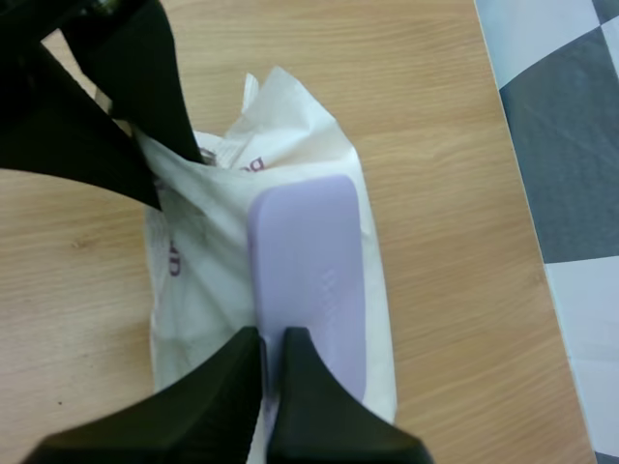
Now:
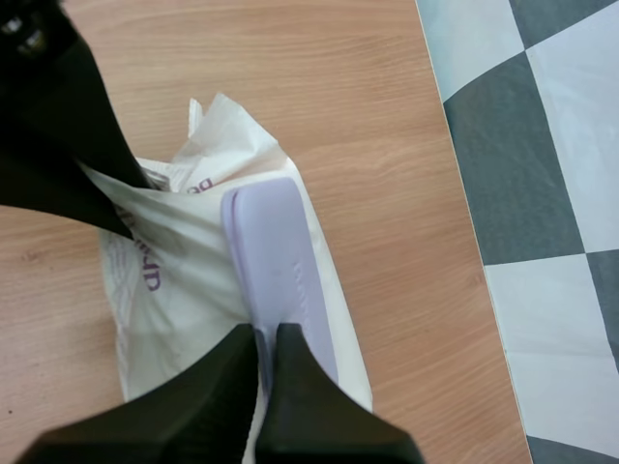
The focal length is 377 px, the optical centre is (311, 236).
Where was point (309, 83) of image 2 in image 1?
[359, 69]
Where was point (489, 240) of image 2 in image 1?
[552, 236]
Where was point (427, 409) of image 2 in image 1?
[484, 418]
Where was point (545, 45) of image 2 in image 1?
out of view
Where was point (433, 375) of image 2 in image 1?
[491, 381]
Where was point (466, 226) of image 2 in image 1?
[525, 221]
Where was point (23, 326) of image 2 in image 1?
[73, 315]
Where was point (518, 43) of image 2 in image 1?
[593, 17]
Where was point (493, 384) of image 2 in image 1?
[557, 393]
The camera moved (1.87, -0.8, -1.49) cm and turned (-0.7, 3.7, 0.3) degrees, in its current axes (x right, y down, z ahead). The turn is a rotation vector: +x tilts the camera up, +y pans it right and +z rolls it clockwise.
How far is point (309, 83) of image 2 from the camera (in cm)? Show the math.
In image 1: (359, 69)
Lens distortion: small
With the camera's turn undone = (359, 69) rotated by (0.7, -3.7, -0.3) degrees = (334, 64)
Disparity in x = 334 − 309 = 25 px
Pixels from centre = 334 − 311 = 23 px
Depth = (focal length × move right − pixels from centre × move ahead) ÷ disparity = (377 × 1.87 − 23 × (-1.49)) ÷ 25 = (704.99 − (-34.27)) ÷ 25 = 739.26 ÷ 25 = 29.6 cm
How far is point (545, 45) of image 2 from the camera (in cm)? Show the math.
In image 1: out of view, so can't triangulate
Depth by eye ≈ 26.5 cm
